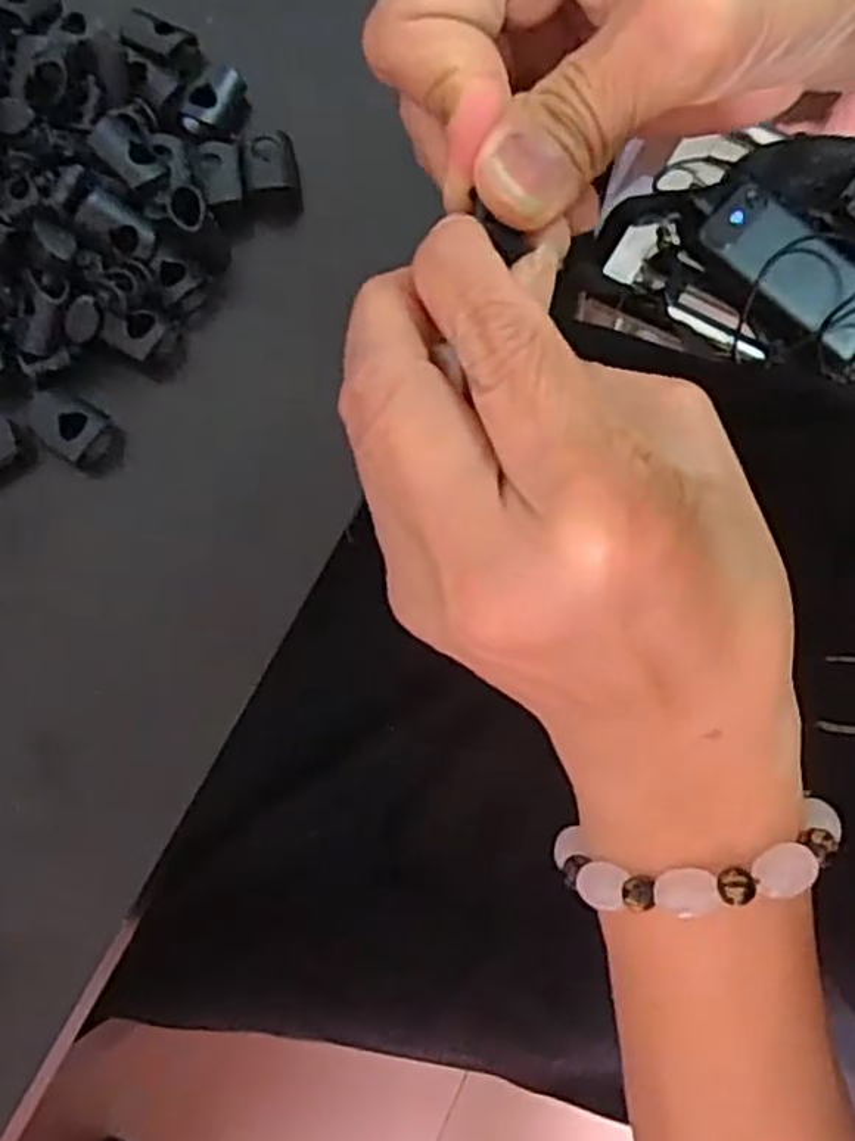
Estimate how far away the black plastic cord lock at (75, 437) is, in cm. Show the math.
Edges: (27, 402), (120, 457)
True span ≈ 2.8 cm
Span in the image = √((120 − 27)² + (457 − 402)²) = 108 px
Focal length ≈ 910 px
Distance from the camera = focal length × true span ÷ span in the image = 910 × 2.8 ÷ 108 = 23.6 cm
